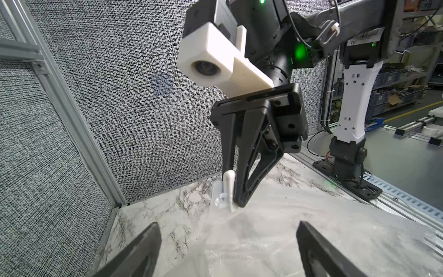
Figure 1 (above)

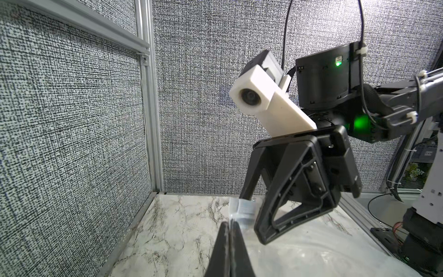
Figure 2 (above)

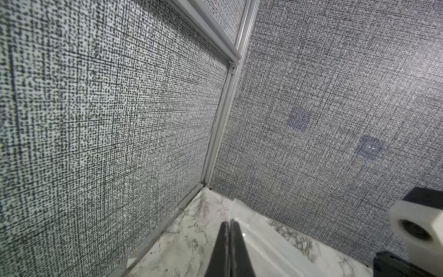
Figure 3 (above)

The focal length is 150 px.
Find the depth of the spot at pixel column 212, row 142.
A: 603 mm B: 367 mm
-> A
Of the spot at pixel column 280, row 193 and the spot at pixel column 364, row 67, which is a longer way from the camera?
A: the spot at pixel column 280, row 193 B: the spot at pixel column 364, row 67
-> A
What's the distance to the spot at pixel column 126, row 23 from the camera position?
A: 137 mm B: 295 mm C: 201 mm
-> C
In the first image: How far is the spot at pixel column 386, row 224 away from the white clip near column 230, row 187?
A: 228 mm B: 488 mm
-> B
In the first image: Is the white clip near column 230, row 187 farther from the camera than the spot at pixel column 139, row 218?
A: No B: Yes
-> A
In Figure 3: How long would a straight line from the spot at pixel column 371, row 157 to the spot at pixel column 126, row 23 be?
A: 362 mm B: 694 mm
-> B
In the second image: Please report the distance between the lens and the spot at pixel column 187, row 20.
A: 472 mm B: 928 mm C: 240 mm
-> A
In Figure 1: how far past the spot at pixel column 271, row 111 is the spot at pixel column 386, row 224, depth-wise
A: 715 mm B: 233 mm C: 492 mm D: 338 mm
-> B
